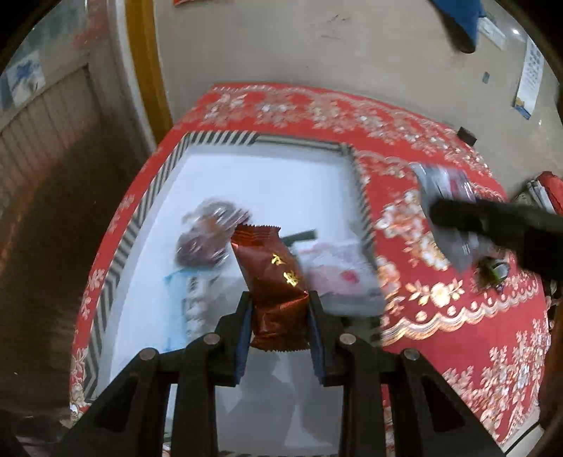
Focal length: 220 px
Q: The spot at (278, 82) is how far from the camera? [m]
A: 0.472 metres
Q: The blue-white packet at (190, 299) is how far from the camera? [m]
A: 0.150 metres
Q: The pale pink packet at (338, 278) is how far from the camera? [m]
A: 0.151 metres
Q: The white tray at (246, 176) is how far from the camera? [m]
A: 0.253 metres
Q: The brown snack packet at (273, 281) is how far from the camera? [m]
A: 0.103 metres
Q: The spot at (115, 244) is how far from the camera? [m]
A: 0.195 metres
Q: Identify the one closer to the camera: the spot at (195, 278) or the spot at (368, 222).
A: the spot at (195, 278)
